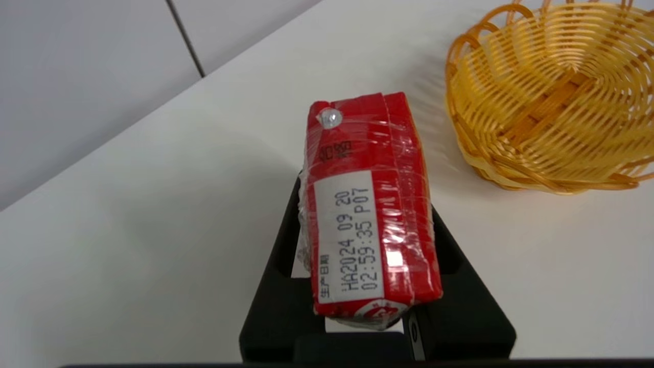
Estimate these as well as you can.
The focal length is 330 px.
Is the spot at [102, 68] in excess of 100 mm from the lens?
Answer: Yes.
Tell me how far into the scene the spot at [114, 85] sits, measured from the camera. (Unit: millimeters)
Answer: Around 225 mm.
Camera distance of the spot at [259, 95] in millimeters?
Answer: Around 254 mm.
Which is the closer of the two, the spot at [196, 267] or the spot at [37, 175]?
Answer: The spot at [196, 267].
